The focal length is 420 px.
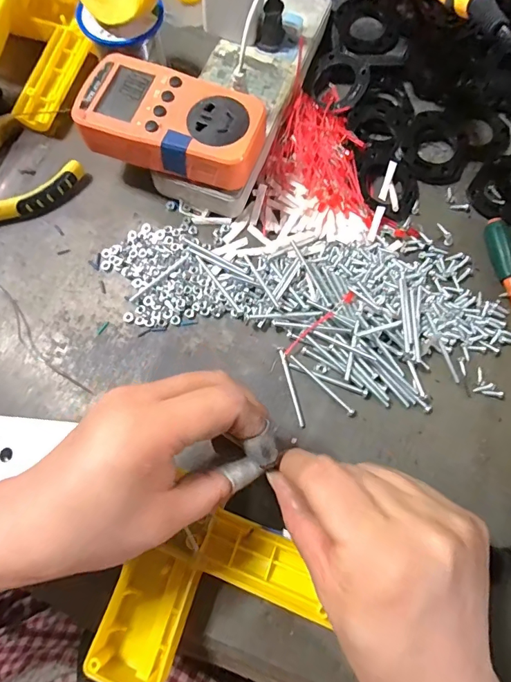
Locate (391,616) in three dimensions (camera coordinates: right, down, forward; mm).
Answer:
(48, 97, 153)

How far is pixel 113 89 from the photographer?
11.42 inches

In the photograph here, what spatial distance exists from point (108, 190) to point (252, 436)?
9.99 inches

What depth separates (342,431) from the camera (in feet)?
0.954

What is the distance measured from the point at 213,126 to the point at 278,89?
0.304 ft

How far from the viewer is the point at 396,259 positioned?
1.060 feet

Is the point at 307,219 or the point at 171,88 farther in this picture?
the point at 307,219

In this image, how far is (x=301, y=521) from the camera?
0.193 meters

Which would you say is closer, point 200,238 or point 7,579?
point 7,579

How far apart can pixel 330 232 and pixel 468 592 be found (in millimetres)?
241

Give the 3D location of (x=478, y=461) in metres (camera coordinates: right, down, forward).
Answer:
(0.150, 0.081, 0.289)

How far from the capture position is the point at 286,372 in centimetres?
29.9

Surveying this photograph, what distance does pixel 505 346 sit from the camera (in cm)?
31.1

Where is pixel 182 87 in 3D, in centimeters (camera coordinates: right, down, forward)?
(-5.1, -17.7, 28.7)

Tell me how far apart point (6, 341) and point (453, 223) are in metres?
0.355

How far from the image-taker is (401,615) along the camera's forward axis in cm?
15.2

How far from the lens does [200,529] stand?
0.252 m

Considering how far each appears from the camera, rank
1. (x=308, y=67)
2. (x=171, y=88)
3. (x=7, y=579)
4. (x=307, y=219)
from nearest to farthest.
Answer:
(x=7, y=579)
(x=171, y=88)
(x=307, y=219)
(x=308, y=67)

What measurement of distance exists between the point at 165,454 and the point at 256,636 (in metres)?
0.161

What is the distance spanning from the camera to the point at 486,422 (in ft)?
0.979

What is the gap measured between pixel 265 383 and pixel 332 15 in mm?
337

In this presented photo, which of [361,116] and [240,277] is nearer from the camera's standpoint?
[240,277]

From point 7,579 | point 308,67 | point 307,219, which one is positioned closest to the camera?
point 7,579
